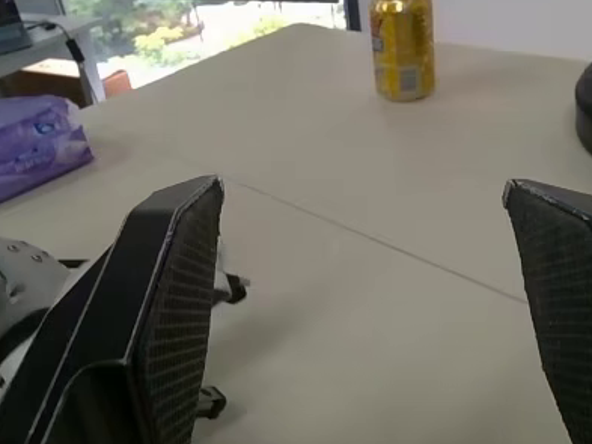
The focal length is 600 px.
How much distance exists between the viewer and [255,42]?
2.793ft

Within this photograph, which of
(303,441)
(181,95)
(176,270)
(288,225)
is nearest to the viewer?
(176,270)

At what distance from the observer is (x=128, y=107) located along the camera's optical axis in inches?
28.16

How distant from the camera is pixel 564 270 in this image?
8.2 cm

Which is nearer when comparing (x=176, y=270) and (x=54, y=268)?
(x=176, y=270)

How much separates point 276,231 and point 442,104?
0.244 meters

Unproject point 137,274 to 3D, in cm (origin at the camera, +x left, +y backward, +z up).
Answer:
(1.8, -6.9, -0.6)

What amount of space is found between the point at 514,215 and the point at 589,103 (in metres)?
0.412

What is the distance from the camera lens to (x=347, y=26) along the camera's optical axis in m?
1.078

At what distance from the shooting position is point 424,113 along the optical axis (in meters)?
0.574

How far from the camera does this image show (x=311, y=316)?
35.8 centimetres

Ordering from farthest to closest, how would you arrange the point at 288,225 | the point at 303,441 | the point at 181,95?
1. the point at 181,95
2. the point at 288,225
3. the point at 303,441

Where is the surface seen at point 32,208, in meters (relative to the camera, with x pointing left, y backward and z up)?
(0.240, -0.540, 0.012)

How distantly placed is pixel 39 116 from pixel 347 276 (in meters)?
0.347

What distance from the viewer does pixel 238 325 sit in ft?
1.188

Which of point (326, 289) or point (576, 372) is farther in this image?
point (326, 289)

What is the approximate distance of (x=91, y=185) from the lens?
0.564 metres

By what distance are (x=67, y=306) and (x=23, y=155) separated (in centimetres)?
53.9

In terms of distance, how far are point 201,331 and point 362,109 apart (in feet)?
1.796

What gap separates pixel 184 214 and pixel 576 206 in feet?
0.172

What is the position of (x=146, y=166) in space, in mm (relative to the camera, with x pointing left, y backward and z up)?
(146, -583, 55)

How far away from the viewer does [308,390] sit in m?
0.311

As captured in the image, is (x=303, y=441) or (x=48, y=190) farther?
(x=48, y=190)
